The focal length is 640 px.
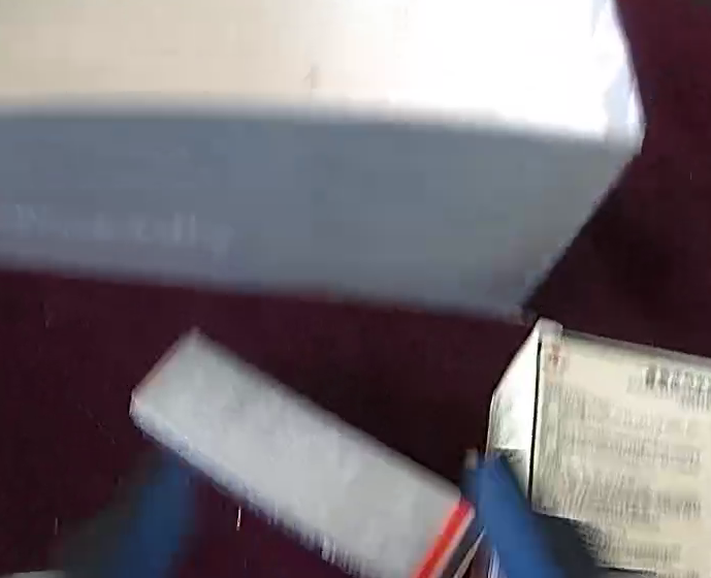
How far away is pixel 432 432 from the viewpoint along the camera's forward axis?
0.634 ft

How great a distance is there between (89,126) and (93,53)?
0.142 m

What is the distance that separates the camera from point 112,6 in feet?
0.872

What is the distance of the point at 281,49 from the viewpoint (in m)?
0.257

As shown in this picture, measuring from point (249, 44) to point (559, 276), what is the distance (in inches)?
6.28

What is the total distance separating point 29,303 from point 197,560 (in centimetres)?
10.8

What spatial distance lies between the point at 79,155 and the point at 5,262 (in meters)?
0.088

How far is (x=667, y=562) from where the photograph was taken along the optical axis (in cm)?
13.6

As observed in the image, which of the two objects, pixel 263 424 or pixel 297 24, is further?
pixel 297 24

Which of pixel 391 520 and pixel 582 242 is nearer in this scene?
pixel 391 520

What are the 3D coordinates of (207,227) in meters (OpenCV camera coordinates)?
(-0.042, -0.018, 0.179)

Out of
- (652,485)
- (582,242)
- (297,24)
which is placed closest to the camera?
(652,485)

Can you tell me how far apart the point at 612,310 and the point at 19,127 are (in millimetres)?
201

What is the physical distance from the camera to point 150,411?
0.177 meters

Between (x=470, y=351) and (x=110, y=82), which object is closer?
(x=470, y=351)

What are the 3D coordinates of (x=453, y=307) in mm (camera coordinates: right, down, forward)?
(33, 6, 213)

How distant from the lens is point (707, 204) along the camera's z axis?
25.1 centimetres

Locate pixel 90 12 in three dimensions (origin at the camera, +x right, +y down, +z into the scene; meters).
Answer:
(-0.124, -0.132, 0.264)

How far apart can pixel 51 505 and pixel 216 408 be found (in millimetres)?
62

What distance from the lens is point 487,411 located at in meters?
0.198

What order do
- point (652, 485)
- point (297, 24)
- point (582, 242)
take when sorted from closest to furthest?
1. point (652, 485)
2. point (582, 242)
3. point (297, 24)

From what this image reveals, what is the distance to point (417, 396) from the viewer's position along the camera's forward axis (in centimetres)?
19.9

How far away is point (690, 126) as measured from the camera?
278 mm
